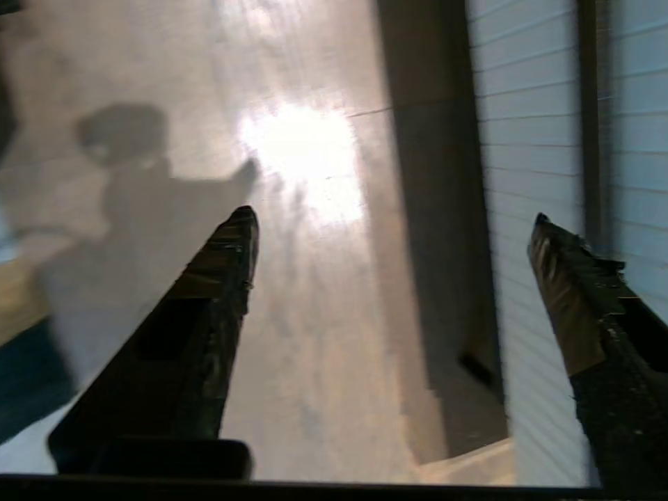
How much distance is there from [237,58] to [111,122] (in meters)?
0.137

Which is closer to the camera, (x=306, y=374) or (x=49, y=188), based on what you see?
(x=49, y=188)

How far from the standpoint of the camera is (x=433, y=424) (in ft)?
1.995

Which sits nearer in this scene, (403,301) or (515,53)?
(515,53)

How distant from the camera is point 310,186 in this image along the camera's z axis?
19.67 inches

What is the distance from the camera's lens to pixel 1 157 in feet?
1.400

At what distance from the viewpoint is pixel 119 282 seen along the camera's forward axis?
0.474 meters

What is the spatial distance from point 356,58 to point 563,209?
0.908ft

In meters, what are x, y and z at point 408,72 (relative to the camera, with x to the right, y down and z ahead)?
(0.083, -0.199, 0.497)

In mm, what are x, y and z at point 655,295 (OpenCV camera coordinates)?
(194, 27, 260)

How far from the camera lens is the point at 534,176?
1.159ft

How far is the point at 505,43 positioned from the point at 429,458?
0.529 m

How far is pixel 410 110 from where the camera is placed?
1.664 ft

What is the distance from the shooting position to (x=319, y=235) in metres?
0.513

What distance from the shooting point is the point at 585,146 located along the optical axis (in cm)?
27.3

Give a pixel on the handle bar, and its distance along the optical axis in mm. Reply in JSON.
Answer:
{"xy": [589, 124], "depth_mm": 265}

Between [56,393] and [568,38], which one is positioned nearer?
[568,38]

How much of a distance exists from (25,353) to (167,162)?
0.240 meters
